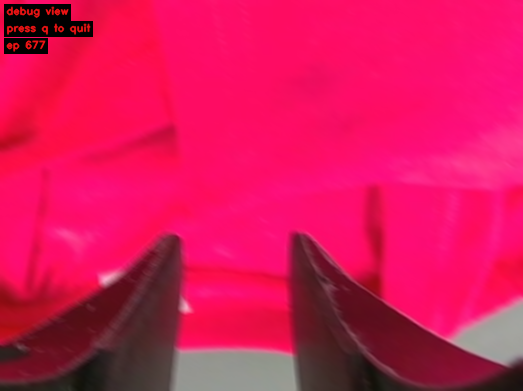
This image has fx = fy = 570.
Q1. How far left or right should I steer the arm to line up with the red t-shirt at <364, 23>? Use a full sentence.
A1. In the left-right direction, the red t-shirt at <364, 23> is displaced from the claw by 35 mm to the right.

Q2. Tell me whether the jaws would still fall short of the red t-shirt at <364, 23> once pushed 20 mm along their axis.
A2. Yes

